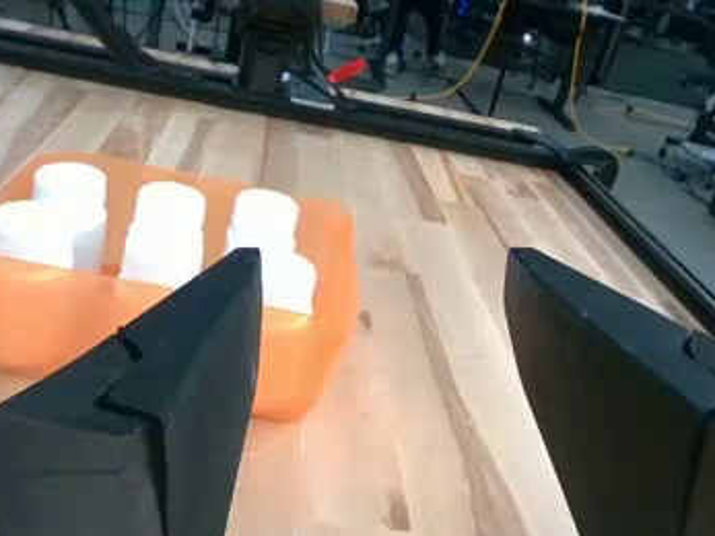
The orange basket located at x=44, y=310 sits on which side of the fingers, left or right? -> left
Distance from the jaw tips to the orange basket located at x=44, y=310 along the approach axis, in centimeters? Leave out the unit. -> 15.8
